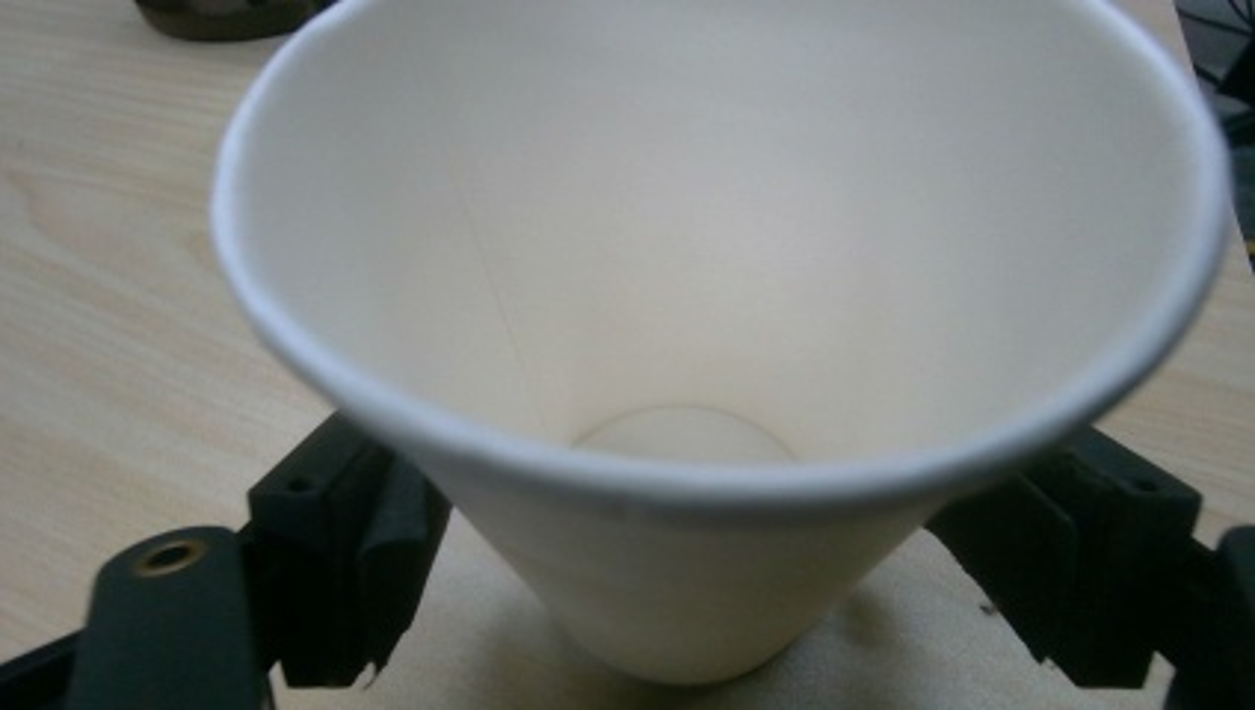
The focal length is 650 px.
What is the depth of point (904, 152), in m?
0.074
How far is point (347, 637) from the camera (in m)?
0.066
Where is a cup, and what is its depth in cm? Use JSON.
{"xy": [711, 297], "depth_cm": 10.5}
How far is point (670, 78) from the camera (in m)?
0.081
